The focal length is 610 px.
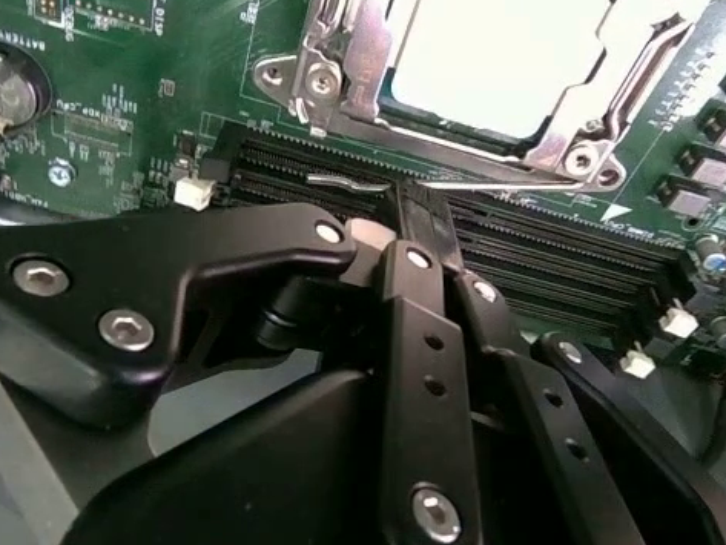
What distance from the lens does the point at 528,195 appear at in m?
0.172

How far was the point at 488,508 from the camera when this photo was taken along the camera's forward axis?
0.078 m

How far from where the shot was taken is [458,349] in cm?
9.7

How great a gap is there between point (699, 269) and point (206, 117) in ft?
0.493

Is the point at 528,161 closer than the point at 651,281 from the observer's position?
Yes

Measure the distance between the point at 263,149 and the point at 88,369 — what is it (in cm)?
10.4

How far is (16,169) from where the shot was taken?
0.174m

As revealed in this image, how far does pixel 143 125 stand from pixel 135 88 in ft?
0.035

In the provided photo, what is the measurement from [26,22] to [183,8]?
40mm

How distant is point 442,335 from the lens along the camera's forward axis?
9.8 centimetres

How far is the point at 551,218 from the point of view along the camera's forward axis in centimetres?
17.5

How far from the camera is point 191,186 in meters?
0.153

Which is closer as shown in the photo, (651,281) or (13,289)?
(13,289)

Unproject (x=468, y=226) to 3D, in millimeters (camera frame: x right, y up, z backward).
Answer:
(31, 13, -176)

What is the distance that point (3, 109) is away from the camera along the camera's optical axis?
15.4 centimetres

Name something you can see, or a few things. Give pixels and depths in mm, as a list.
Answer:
- coin battery (2,83): 149 mm
- cpu cover (335,11): 134 mm

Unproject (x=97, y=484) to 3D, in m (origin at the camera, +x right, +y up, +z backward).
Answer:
(-0.029, -0.023, -0.066)

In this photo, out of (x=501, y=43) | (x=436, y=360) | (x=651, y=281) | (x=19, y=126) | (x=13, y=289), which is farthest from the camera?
(x=651, y=281)
